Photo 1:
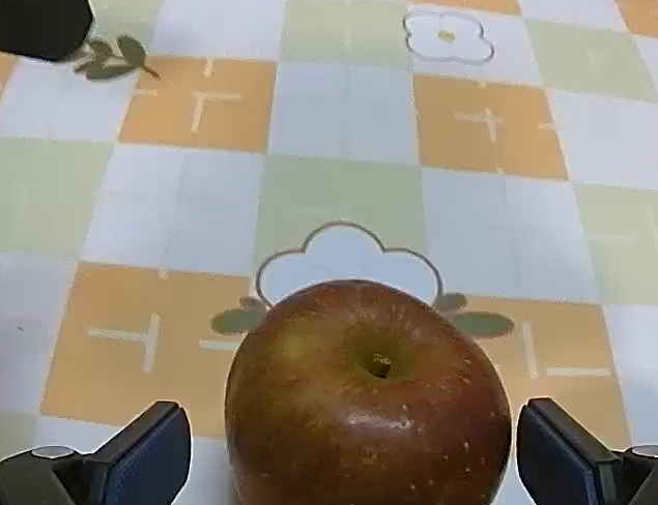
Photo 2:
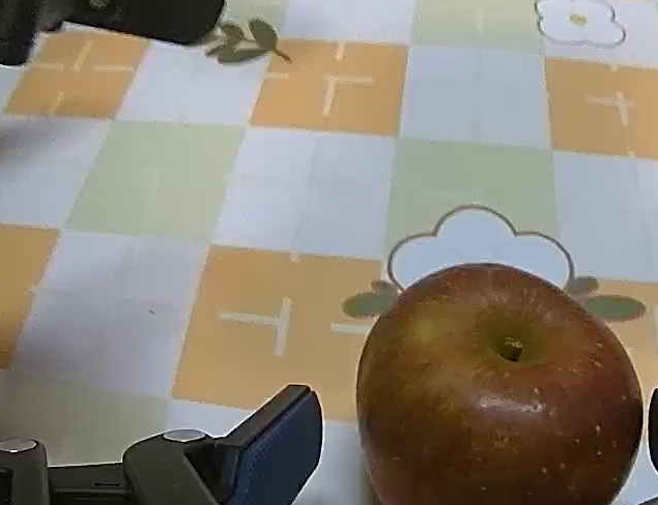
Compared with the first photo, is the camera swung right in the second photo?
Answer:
no
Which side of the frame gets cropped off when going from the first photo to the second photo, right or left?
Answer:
right
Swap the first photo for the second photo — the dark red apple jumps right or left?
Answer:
right
